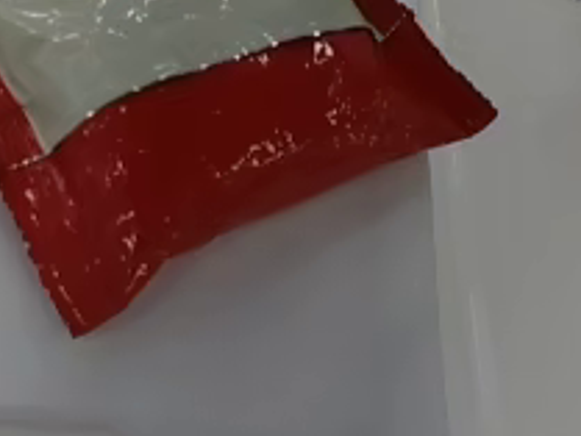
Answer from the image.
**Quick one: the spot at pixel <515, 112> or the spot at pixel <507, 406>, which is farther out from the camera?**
The spot at pixel <515, 112>.

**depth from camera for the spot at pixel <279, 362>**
34 cm.

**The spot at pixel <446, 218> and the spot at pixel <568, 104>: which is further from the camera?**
The spot at pixel <568, 104>.

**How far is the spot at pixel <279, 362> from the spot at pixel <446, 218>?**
12 cm.

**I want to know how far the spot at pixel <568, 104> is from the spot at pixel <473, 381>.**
19 cm.

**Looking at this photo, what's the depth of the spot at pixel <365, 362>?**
35 cm.

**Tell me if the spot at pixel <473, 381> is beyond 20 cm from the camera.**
Yes.

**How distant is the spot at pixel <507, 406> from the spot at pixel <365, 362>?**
6 cm.

